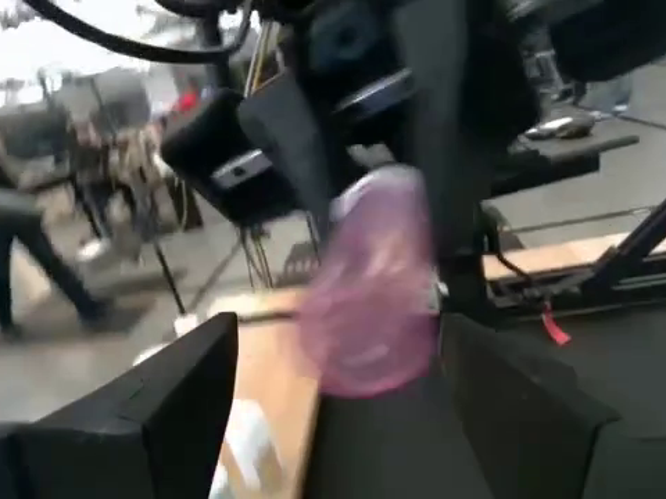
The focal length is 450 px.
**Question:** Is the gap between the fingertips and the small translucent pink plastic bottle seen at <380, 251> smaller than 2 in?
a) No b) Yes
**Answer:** b

